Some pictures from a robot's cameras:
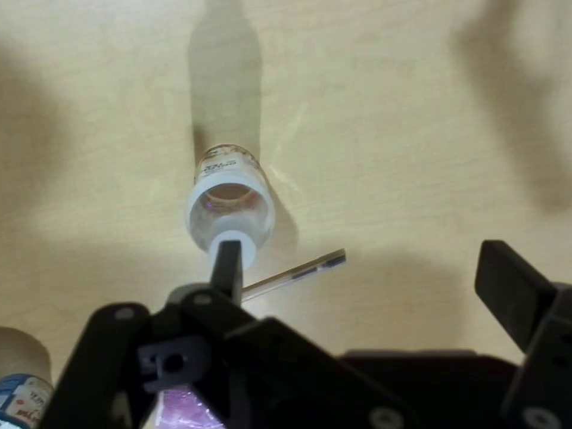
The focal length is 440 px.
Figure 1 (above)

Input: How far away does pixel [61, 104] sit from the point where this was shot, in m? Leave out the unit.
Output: 0.418
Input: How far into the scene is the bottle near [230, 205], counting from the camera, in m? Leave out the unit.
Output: 0.302
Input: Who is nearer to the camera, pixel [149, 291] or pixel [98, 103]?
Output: pixel [98, 103]
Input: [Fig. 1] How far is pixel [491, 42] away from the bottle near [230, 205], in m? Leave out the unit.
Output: 0.349
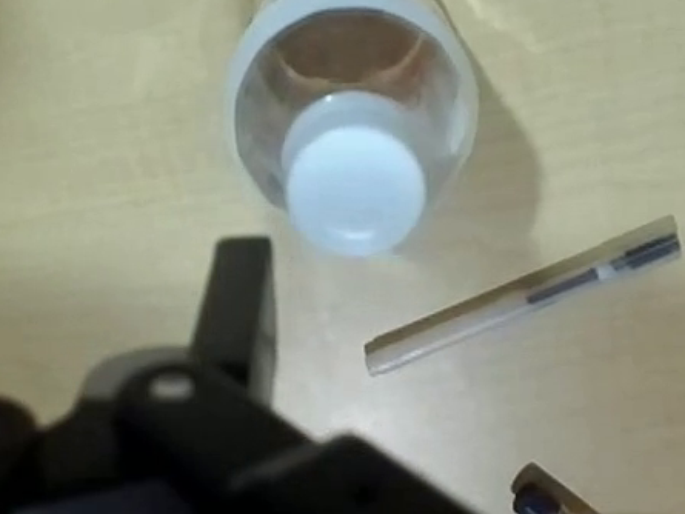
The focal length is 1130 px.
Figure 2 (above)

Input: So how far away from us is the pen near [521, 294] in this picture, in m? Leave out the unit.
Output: 0.476
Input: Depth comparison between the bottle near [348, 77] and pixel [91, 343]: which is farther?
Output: pixel [91, 343]
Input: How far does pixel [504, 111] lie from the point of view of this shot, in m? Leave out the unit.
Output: 0.448
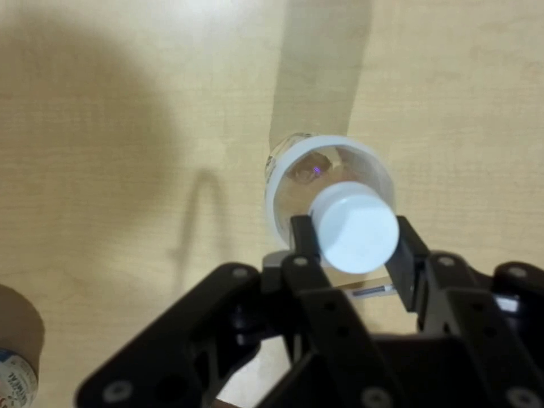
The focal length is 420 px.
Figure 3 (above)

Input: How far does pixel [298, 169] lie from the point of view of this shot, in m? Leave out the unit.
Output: 0.202
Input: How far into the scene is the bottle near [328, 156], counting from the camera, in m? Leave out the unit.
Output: 0.204
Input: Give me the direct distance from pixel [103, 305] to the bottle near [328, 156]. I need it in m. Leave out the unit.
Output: 0.294
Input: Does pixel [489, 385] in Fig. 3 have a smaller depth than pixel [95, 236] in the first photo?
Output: Yes.
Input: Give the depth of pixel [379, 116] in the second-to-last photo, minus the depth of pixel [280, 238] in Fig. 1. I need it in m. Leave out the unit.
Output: -0.260
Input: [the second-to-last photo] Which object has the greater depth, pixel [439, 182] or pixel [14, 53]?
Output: pixel [14, 53]
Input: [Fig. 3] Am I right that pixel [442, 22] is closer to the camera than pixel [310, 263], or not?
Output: No.
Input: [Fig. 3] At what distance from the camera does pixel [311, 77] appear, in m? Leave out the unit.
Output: 0.367
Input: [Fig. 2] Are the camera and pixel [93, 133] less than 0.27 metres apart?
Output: No.
